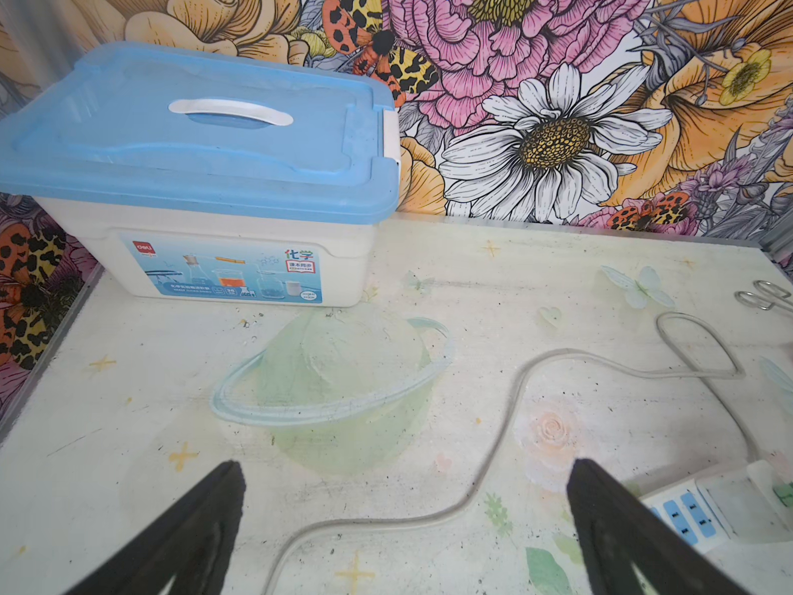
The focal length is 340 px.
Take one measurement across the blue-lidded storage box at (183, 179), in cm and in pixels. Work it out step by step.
Actual size ≈ 26.7 cm
Endpoints: (167, 296), (202, 53)
Apparent size = √((202 − 167)² + (296 − 53)²) = 246 px
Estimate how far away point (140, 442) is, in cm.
31.3
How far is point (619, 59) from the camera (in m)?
0.449
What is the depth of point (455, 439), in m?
0.359
